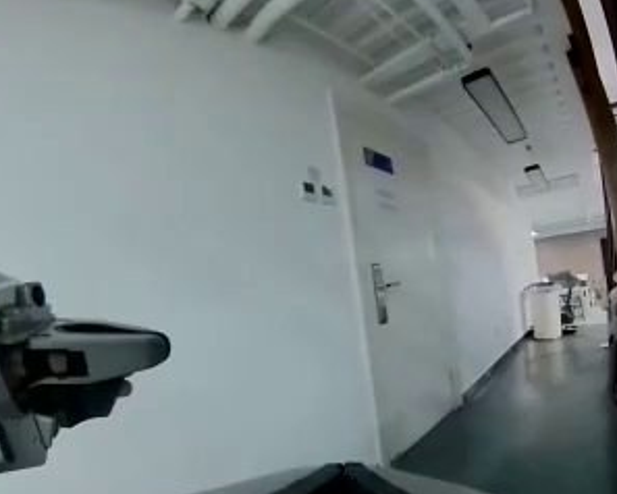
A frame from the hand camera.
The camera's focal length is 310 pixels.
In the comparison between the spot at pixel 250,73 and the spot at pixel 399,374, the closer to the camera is the spot at pixel 250,73.
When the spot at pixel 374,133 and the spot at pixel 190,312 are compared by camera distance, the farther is the spot at pixel 374,133.
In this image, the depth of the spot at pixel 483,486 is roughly 1.1 m.
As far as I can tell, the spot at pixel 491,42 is 1.9 m from the camera.
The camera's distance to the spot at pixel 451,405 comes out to 2.0 m.
